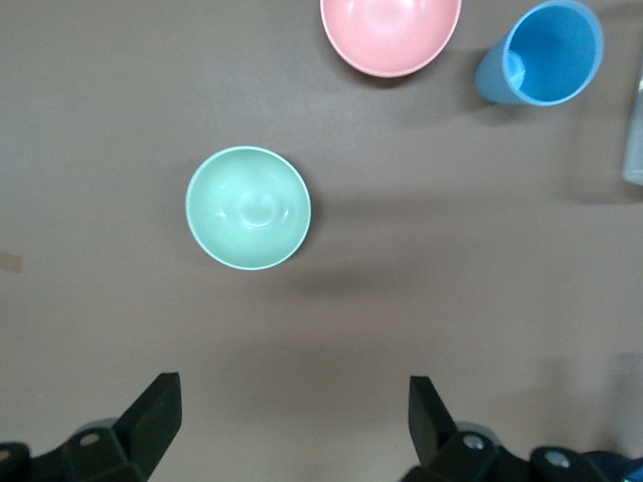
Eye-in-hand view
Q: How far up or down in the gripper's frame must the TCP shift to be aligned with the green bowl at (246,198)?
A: Up by 7.7 centimeters.
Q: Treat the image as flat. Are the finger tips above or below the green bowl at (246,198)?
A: Below.
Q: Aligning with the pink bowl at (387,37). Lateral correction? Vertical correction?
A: Right by 8.2 centimeters, then up by 25.0 centimeters.
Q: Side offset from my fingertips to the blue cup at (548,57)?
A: Right by 24.0 centimeters.
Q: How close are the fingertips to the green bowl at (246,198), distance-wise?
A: 32.4 centimeters.
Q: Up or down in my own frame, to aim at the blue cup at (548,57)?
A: Up.
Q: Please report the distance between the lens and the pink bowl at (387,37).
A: 41.6 centimeters.
